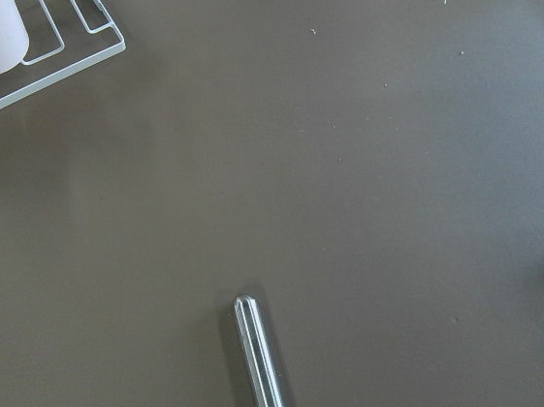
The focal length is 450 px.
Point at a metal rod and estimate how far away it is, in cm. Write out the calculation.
Position in the image: (251, 333)
Edge pixels: (244, 355), (268, 349)
Apparent size = √((268 − 244)² + (355 − 349)²) = 25 px
Physical size ≈ 2.2 cm
Depth = focal length × physical size ÷ apparent size = 450 × 2.2 ÷ 25 = 39.6 cm
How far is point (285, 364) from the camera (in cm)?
40.2
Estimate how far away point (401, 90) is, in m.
0.500
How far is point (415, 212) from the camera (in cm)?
45.9
